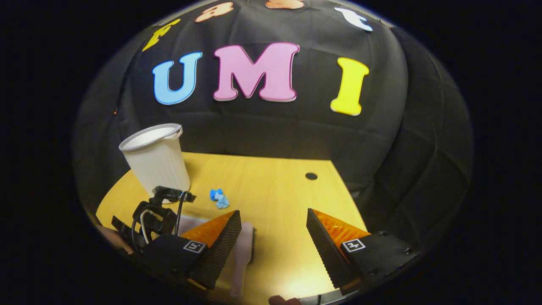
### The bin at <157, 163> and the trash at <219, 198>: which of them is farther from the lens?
the trash

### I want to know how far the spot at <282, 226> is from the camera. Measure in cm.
around 35 cm

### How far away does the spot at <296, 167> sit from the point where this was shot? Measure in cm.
around 64 cm

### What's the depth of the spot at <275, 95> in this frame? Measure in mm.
around 504 mm

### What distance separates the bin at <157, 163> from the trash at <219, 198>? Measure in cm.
around 23 cm

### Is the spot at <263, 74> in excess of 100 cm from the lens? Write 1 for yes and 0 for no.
0

